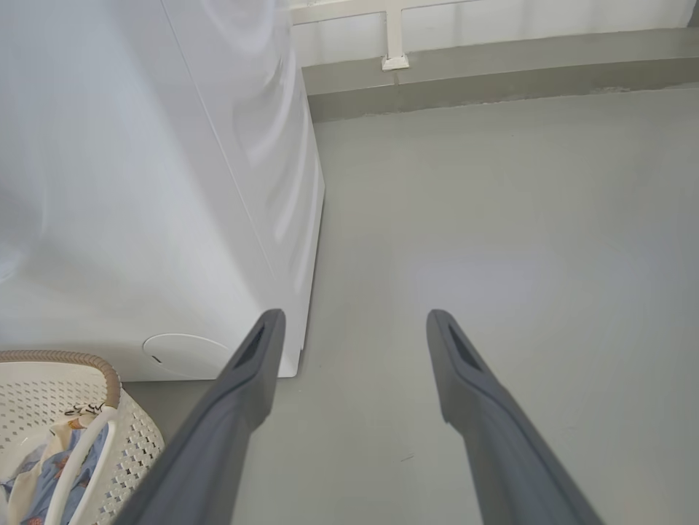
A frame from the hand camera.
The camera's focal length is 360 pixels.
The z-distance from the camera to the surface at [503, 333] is 45.2 cm.
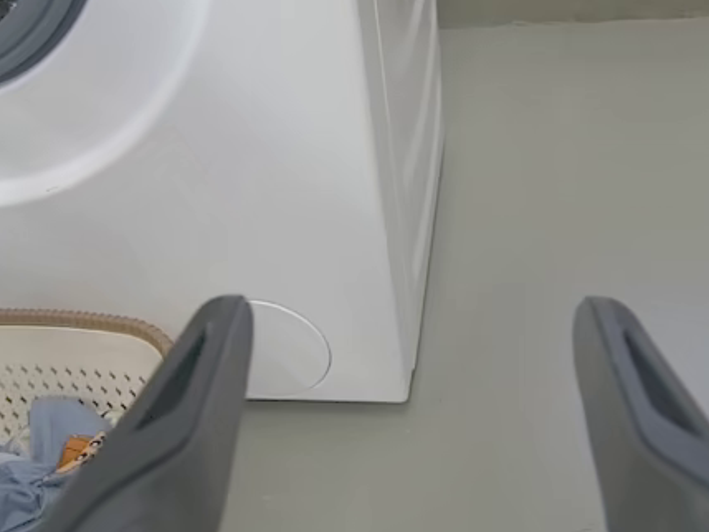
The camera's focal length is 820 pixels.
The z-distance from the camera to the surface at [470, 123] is 96.5 cm.
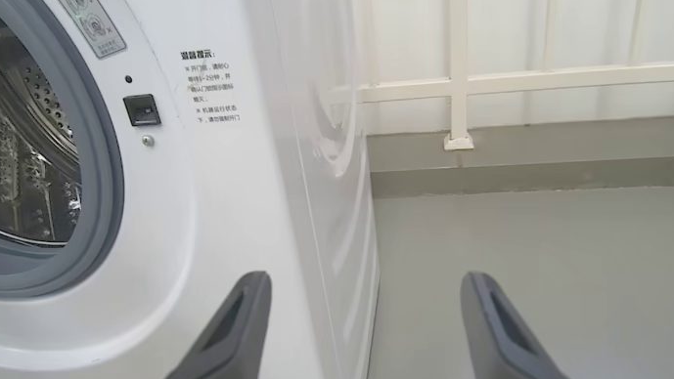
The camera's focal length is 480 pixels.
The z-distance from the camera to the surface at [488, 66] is 111.8 cm.
